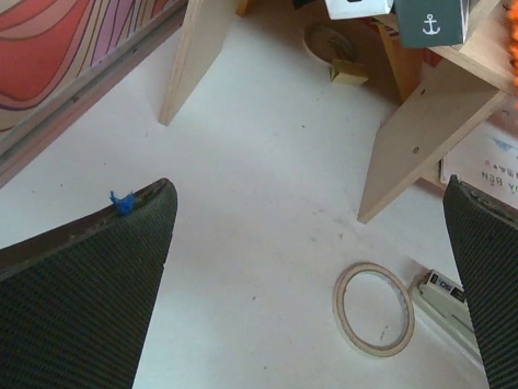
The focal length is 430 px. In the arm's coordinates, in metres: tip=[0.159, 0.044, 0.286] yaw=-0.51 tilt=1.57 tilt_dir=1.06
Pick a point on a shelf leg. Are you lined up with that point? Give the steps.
Shelf leg: pixel (451, 101)
Going straight down, the gripper lands at: (172, 359)
Offset right in the picture ≈ 0.199 m
Offset up in the picture ≈ 0.216 m
Picture right, in the arm's axes = (cos(yaw), sin(yaw)) = (cos(-0.51), sin(-0.51)) = (0.873, -0.488)
Picture up, in the arm's axes = (-sin(yaw), cos(yaw)) = (0.488, 0.873)
Move = offset right * picture right + offset up * picture up = 0.199 * (0.873, -0.488) + 0.216 * (0.488, 0.873) = (0.279, 0.091) m
Goal = tip + move = (0.159, 0.044) + (0.279, 0.091) = (0.438, 0.135) m
Length of the move = sqrt(0.279^2 + 0.091^2) = 0.293 m
Lined up (within 0.02 m)? 0.293 >= 0.02, so no
